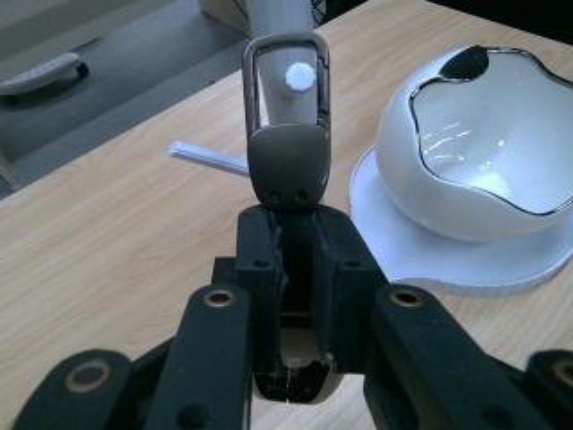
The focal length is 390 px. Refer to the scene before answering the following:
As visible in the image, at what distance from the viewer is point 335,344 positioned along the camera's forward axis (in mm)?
84

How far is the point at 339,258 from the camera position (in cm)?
8.3

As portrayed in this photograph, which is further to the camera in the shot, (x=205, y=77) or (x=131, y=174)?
(x=205, y=77)

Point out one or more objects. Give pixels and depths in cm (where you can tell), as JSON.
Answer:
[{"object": "short white peg", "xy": [298, 76]}, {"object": "dark metal clasp", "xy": [287, 135], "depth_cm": 10.9}]

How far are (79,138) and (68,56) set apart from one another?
0.501 meters

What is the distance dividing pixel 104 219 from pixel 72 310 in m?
0.093

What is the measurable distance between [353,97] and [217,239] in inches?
8.54

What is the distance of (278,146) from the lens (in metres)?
0.110

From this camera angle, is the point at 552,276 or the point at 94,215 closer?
the point at 552,276

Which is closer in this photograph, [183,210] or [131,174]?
[183,210]

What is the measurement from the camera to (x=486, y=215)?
0.767 ft

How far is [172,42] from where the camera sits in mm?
1798

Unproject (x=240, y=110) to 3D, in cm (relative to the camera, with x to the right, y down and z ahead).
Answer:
(-5.3, -11.8, 43.6)

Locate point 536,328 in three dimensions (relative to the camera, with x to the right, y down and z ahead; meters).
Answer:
(0.159, 0.073, 0.263)

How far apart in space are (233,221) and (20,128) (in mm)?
1651

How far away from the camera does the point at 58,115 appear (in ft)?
5.099

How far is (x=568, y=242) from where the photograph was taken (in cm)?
28.3

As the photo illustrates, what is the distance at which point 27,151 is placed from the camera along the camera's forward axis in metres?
1.432
